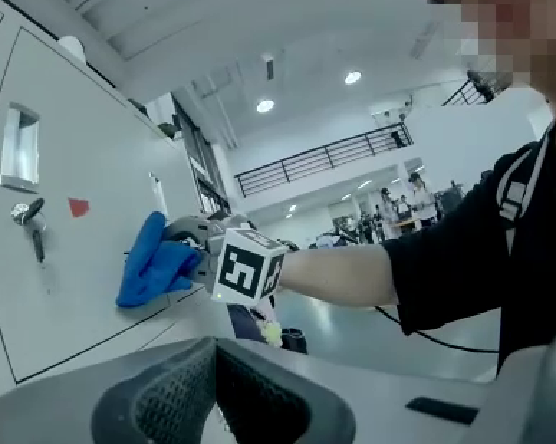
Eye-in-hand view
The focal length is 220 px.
1. Check whether the distance from the camera to point (71, 131) is below 40 centimetres. (yes/no)
Yes
2. I need to know which is nearer the camera, point (358, 273) or the cloth near (145, 259).
It looks like the cloth near (145, 259) is nearer.
3. which is nearer, point (68, 141) or point (151, 200)
The closer one is point (68, 141).
4. If I'm looking through this camera, how far away is point (244, 299)?
It's 23.7 centimetres away.
5. What depth does the camera see point (153, 262) at?
I'd say 24.0 centimetres.
6. What's the camera depth reading for point (58, 71)?
That's 17.0 centimetres.
7. What distance separates the cloth near (145, 259) from point (71, 131)?
I get 20.3 centimetres.
